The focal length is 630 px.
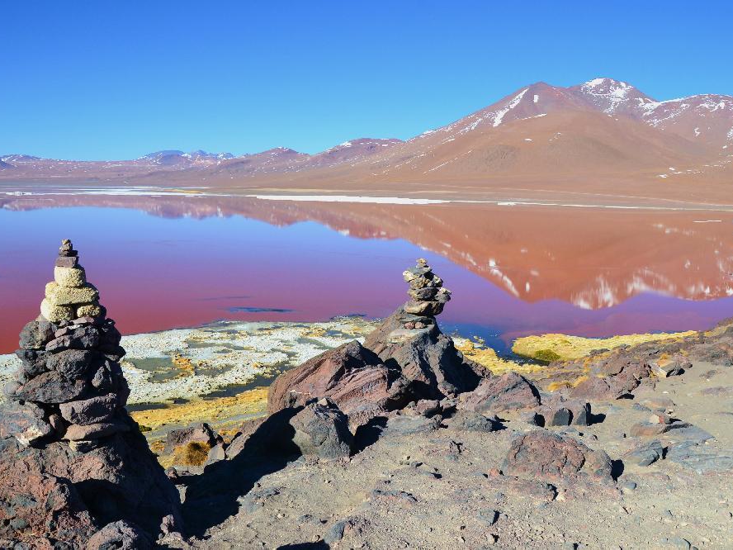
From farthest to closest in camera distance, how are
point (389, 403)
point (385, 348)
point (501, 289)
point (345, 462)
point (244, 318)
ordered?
point (501, 289), point (244, 318), point (385, 348), point (389, 403), point (345, 462)

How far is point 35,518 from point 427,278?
862cm

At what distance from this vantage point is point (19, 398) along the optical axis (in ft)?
20.1

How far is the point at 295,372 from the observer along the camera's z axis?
415 inches

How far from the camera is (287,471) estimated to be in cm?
781

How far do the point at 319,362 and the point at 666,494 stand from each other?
5632 millimetres

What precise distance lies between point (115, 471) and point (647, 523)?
205 inches

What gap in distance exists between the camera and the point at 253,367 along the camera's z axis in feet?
55.1

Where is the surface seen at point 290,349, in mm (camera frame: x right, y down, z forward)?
(-2205, 2181, 18403)

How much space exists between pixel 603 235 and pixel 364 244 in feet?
58.3

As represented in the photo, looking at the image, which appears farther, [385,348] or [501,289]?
[501,289]

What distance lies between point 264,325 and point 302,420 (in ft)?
43.6

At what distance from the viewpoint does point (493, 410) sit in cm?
1001

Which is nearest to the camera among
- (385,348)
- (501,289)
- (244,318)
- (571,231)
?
(385,348)

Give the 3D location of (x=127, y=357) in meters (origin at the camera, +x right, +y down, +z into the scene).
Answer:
(-6.45, 2.22, 17.01)

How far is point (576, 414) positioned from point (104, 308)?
6.46 m

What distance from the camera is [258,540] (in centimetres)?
618

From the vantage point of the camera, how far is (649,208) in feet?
220

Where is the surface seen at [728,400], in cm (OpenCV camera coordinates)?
(550, 191, 959)

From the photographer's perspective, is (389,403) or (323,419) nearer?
(323,419)

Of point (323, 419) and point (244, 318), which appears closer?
point (323, 419)

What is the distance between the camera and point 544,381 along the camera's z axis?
13.6 m

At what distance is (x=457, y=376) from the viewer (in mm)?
12448
